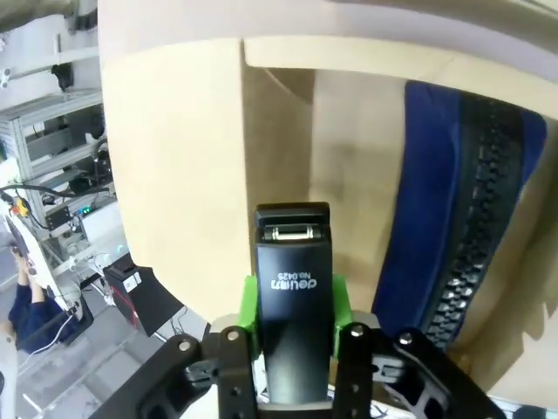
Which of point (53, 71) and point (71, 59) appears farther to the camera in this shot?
point (53, 71)

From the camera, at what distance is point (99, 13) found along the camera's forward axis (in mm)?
283

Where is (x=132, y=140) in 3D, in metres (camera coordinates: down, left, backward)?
(-0.065, 0.129, -0.249)

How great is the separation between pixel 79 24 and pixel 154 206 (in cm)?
227.3

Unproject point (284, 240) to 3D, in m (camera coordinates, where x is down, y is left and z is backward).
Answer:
(0.010, -0.002, -0.124)

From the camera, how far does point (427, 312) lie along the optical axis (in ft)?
0.467

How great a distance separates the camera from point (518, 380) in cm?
22.3

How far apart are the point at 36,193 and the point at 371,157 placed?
1708mm

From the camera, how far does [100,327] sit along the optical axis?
322.1 centimetres

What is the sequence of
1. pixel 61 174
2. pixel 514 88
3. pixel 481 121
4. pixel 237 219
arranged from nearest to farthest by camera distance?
1. pixel 514 88
2. pixel 481 121
3. pixel 237 219
4. pixel 61 174

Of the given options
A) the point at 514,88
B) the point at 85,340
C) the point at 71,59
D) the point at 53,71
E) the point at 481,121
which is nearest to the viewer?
the point at 514,88

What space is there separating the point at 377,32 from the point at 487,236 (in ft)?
0.475

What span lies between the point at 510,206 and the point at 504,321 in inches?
4.86

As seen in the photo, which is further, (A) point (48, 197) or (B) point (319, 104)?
(A) point (48, 197)

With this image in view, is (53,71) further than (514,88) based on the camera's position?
Yes

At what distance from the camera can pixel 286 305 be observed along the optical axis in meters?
0.121

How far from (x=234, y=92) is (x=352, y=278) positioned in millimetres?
188

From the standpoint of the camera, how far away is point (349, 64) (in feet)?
0.377

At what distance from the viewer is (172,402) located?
0.302 ft

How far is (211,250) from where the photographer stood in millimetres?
226

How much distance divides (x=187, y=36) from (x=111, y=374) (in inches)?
164.93

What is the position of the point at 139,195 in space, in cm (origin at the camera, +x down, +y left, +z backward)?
(-1.8, 13.1, -27.5)

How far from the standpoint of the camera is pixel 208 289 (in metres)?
0.254
